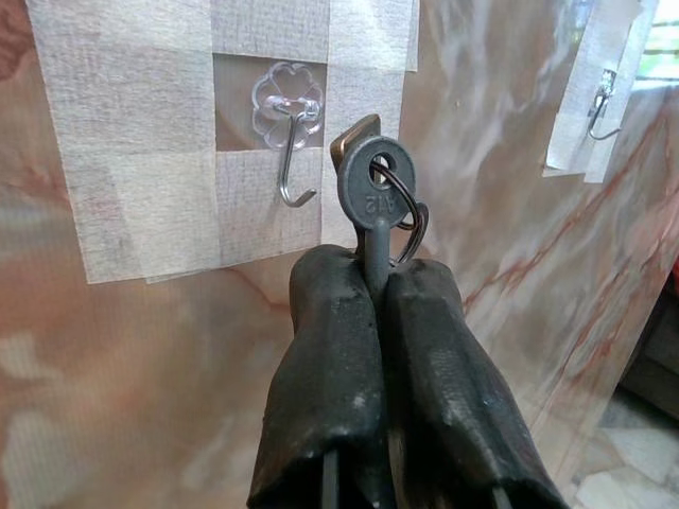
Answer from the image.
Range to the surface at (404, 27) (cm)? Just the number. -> 13.1
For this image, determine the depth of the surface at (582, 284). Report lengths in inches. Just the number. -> 14.0
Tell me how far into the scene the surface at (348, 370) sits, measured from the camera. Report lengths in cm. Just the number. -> 6.0
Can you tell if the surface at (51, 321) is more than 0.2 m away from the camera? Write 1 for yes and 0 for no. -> 0
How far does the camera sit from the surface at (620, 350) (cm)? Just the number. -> 58.7
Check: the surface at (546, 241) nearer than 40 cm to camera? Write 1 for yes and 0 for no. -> 1
